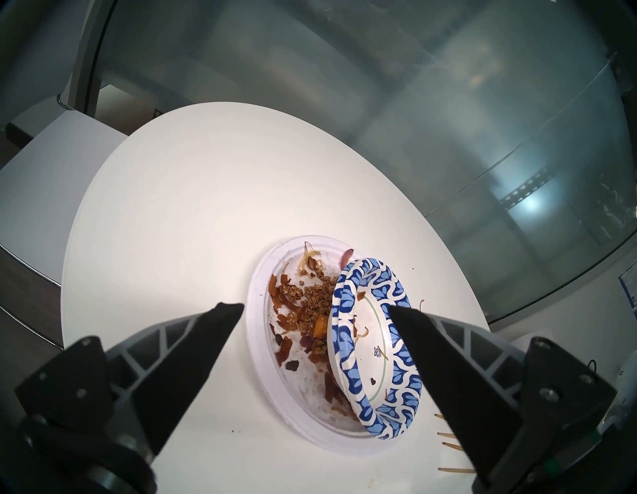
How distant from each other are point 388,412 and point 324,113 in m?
0.83

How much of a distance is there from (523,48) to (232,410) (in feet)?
3.52

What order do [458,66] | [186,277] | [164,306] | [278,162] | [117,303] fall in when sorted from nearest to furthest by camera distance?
[117,303], [164,306], [186,277], [278,162], [458,66]

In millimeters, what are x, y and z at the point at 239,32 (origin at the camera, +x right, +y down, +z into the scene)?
(-225, -619, 603)

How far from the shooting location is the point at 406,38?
0.60 m

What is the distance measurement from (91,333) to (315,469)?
213mm

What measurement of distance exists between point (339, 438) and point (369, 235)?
36.0 cm

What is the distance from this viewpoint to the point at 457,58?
0.61m

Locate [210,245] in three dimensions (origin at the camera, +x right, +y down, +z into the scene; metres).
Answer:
(-0.112, -0.001, 0.250)

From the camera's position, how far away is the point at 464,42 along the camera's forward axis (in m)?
0.57

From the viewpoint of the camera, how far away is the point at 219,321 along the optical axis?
0.315 ft

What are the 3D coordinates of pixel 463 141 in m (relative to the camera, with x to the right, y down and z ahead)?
(0.516, -0.367, 0.789)

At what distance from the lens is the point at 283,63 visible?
0.68 metres

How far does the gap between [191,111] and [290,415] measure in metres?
0.42

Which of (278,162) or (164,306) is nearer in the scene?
(164,306)

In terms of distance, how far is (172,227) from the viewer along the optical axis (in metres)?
0.23

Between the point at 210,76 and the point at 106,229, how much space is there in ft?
2.47

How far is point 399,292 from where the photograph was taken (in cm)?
31.0

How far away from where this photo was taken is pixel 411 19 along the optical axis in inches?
21.90

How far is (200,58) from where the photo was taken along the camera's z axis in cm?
65.6

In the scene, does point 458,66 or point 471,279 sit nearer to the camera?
point 458,66

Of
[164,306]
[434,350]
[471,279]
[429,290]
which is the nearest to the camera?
[434,350]

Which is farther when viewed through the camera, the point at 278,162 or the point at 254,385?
the point at 278,162
